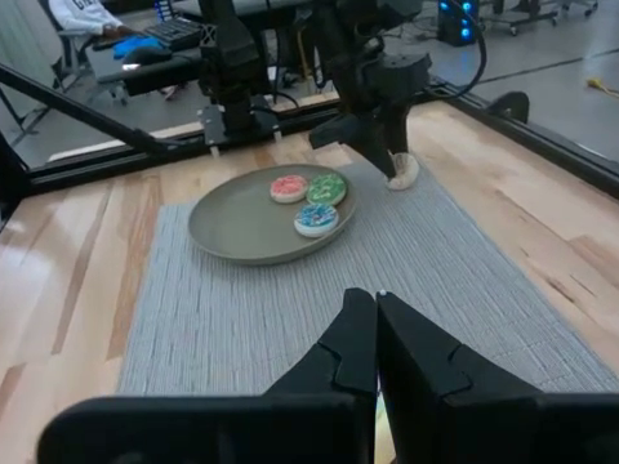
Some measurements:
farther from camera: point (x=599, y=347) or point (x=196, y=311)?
Point (x=196, y=311).
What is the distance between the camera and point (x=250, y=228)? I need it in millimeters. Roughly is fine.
493 millimetres.
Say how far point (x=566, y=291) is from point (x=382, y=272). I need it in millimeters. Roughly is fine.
161 millimetres.
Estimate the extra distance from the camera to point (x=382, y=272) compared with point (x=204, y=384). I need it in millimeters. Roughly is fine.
73 millimetres.
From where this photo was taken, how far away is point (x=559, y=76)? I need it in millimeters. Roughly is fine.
3234 millimetres.
